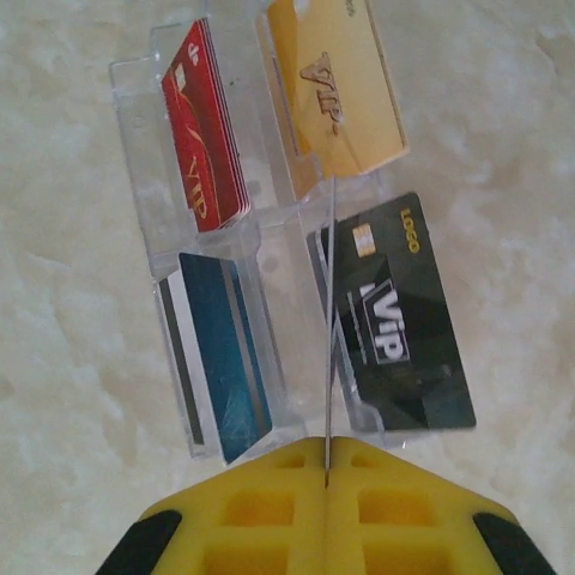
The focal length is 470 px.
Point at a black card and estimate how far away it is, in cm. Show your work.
Position in the image: (398, 338)
Opposite edges: (366, 211), (421, 428)
Apparent size = √((421 − 366)² + (428 − 211)²) = 224 px
Actual size ≈ 8.3 cm
Depth = focal length × actual size / apparent size = 470 × 8.3 / 224 = 17.4 cm
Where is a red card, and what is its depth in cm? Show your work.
Position in the image: (204, 140)
Opposite edges: (182, 43), (223, 225)
Apparent size = √((223 − 182)² + (225 − 43)²) = 187 px
Actual size ≈ 8.5 cm
Depth = focal length × actual size / apparent size = 470 × 8.5 / 187 = 21.4 cm
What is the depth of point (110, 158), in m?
0.255
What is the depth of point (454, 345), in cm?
16.1
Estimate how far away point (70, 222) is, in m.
0.248
